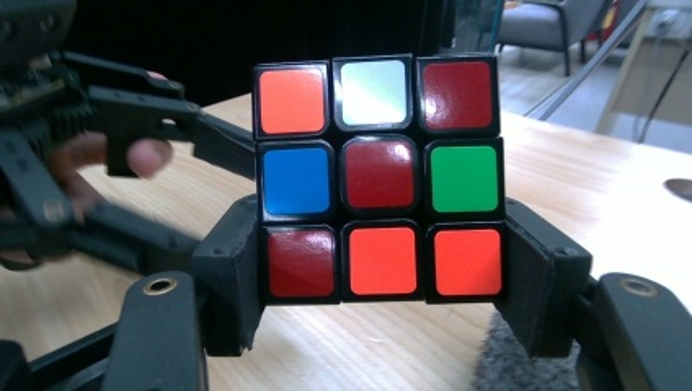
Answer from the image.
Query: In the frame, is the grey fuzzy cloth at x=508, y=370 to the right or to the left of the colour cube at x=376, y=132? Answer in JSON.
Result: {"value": "right"}
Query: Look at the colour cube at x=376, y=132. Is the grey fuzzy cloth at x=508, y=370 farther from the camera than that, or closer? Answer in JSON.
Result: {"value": "farther"}
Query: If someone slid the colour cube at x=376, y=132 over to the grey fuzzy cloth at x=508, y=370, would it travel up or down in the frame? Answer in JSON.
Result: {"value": "down"}
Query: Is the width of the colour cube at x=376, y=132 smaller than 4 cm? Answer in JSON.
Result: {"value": false}
